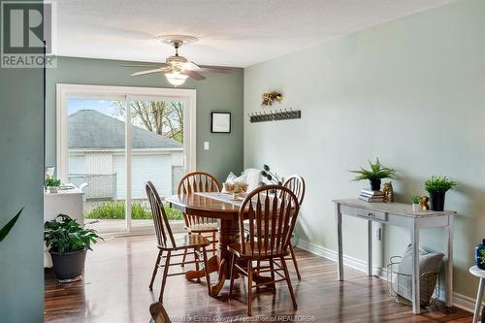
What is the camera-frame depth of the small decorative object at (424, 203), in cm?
369.7
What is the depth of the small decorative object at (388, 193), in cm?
418.4
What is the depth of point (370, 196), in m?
4.17
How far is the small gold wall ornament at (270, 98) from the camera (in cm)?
621.5
